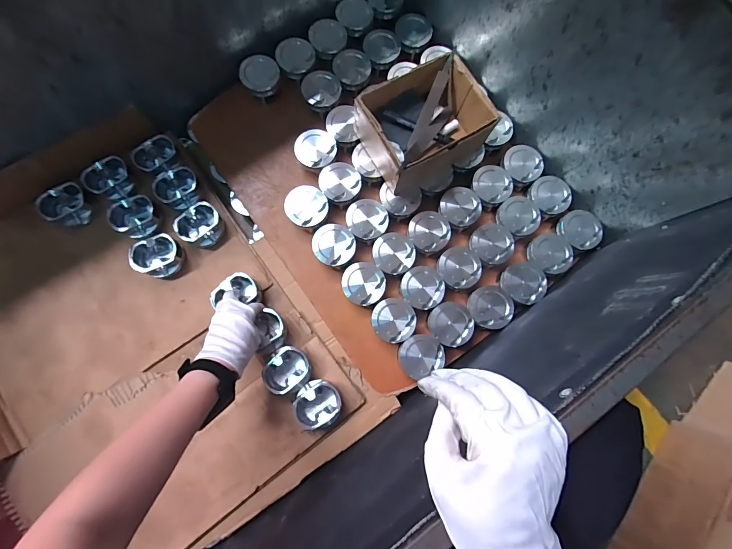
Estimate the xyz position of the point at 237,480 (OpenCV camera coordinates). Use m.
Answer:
(-0.210, 0.336, 0.574)

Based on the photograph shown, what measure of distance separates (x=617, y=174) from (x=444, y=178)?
0.269 metres

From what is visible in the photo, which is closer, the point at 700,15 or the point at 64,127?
the point at 700,15

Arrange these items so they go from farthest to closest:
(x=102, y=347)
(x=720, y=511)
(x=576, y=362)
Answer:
1. (x=720, y=511)
2. (x=102, y=347)
3. (x=576, y=362)

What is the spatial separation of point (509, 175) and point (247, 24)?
534 millimetres

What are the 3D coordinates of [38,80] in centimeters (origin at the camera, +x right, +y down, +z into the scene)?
(-45.9, -27.3, 49.4)

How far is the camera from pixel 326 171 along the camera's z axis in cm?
64.1

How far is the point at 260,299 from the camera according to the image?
0.623 m

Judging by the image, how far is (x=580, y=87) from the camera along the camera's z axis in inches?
20.45

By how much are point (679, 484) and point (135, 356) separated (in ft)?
4.010

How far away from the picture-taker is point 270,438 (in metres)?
0.588

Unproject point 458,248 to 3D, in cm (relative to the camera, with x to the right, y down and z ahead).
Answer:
(16.6, -4.6, 63.1)

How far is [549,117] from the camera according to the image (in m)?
0.595

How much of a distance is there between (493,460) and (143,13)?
0.684 m

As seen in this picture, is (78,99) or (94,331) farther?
(94,331)

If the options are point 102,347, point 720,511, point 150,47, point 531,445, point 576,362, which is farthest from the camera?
point 720,511

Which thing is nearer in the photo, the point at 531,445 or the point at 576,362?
the point at 531,445

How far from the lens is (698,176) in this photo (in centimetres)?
45.4

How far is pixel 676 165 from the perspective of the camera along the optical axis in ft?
1.546

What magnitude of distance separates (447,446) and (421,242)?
424mm

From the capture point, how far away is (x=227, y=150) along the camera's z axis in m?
0.689

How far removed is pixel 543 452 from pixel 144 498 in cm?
35.3

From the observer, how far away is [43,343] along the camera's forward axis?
606mm
